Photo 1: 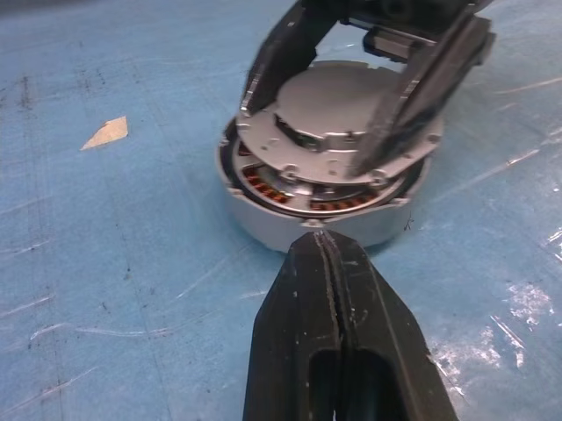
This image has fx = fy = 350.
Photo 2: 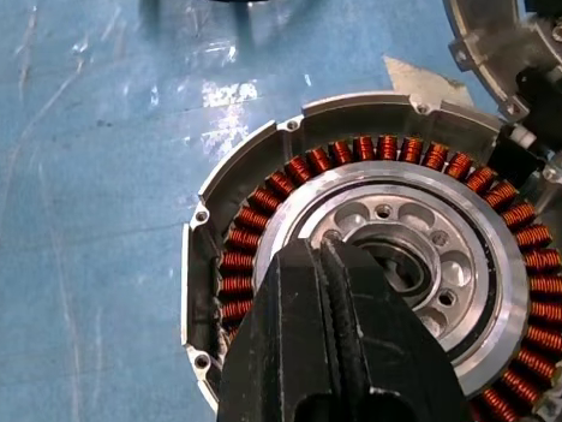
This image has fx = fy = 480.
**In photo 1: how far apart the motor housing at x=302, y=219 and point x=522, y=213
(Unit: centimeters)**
approximately 10.5 cm

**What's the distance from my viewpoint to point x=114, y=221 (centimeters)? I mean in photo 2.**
approximately 15.1 cm

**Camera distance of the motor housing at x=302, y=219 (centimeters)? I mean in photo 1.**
approximately 13.3 cm

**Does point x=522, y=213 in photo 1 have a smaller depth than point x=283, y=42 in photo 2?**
yes

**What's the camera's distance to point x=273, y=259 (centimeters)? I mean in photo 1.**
approximately 15.0 cm

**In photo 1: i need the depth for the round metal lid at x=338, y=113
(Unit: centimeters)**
approximately 14.4 cm

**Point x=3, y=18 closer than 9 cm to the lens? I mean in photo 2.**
no

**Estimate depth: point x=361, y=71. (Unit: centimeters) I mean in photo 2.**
approximately 17.5 cm

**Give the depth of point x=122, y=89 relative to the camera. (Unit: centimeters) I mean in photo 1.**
approximately 26.2 cm

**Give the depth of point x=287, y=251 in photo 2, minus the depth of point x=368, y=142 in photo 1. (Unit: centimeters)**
-3.3 cm

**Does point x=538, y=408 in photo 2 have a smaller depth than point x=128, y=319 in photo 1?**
yes

